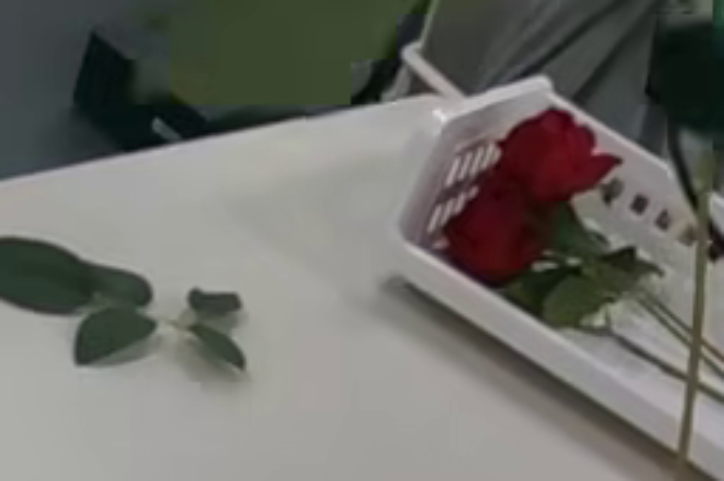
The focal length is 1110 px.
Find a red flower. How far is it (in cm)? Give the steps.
Location: (547, 159)
Endpoints: (518, 125), (584, 191)
Size in pixels = √((584 - 518)² + (191 - 125)²) = 93 px
Actual size ≈ 6.8 cm
Depth = focal length · actual size / size in pixels = 1110 · 6.8 / 93 = 81.2 cm
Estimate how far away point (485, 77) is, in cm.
129.6
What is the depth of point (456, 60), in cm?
147.7
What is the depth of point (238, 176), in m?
0.79
